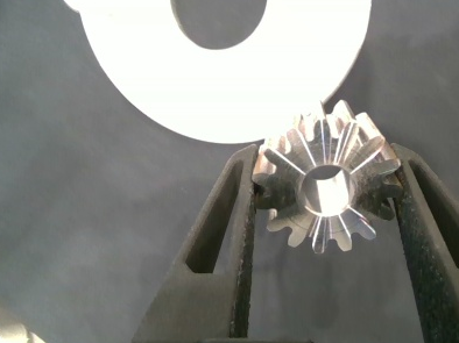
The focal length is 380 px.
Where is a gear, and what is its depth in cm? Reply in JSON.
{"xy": [324, 198], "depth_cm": 11.0}
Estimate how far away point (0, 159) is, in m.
0.217
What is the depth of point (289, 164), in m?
0.104
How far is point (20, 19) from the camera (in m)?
0.195
